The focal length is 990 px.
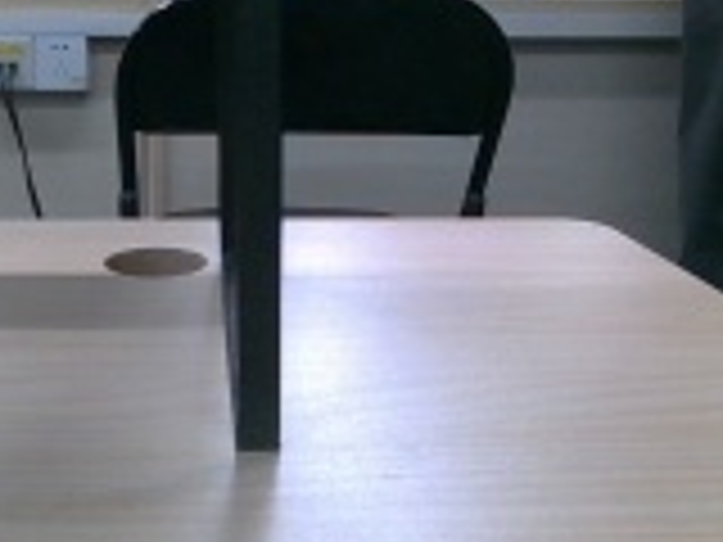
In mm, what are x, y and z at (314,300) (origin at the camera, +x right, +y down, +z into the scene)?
(-22, 13, 444)

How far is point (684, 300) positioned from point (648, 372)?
0.313 feet

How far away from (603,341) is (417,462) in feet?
0.449

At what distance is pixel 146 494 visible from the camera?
0.277 m

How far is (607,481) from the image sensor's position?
30.7 cm

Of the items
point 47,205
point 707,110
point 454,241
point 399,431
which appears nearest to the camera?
point 399,431

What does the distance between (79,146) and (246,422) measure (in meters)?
1.287

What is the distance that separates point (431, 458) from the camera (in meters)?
0.311

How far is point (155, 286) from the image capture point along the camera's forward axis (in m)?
0.448

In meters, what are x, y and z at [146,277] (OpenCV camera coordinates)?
(-0.103, 0.003, 0.461)

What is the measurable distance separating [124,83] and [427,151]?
624mm

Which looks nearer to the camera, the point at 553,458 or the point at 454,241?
the point at 553,458

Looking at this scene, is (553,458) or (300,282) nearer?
(553,458)

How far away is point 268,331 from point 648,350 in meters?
0.182

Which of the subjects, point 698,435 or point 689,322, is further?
point 689,322

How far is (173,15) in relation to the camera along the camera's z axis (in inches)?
38.76

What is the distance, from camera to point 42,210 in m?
1.521

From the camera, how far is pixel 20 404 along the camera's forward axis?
325 millimetres

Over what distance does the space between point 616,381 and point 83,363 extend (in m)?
0.197

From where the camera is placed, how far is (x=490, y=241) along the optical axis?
0.548 m

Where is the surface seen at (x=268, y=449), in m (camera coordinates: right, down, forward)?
(-0.030, 0.056, 0.309)

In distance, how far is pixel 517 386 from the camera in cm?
36.8

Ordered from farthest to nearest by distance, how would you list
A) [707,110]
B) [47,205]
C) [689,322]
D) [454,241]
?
[47,205]
[707,110]
[454,241]
[689,322]
